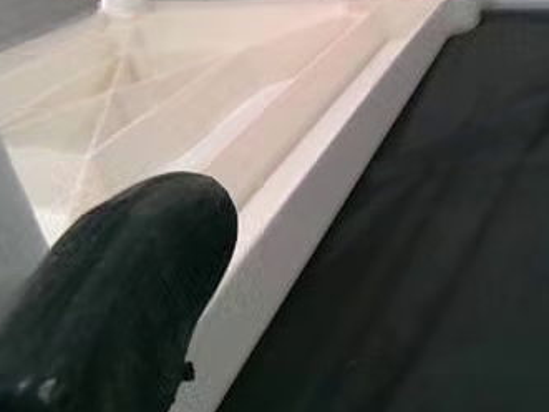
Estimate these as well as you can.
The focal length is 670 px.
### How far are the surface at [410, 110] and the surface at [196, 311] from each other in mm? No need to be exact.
346 mm

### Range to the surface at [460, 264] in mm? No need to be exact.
272 mm

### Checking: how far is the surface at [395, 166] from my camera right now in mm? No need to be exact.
357 mm

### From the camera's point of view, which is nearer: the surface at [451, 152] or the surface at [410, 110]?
the surface at [451, 152]

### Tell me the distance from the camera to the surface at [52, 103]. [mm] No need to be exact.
449 mm

